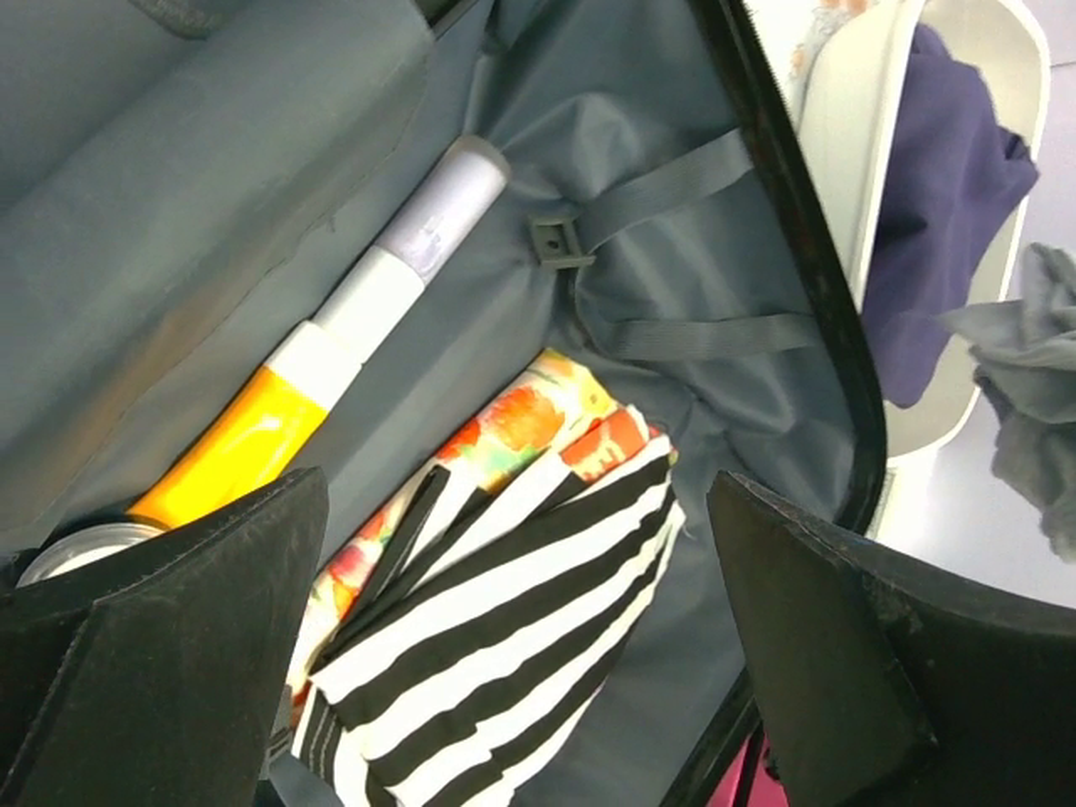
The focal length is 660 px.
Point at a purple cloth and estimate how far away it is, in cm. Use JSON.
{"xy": [962, 172], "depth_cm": 46.9}
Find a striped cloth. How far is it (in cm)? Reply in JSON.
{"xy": [443, 705], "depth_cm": 33.0}
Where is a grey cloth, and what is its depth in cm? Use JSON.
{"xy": [1036, 404], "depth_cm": 34.7}
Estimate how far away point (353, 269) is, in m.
0.294
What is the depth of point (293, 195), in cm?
18.6
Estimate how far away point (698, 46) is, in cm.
27.5
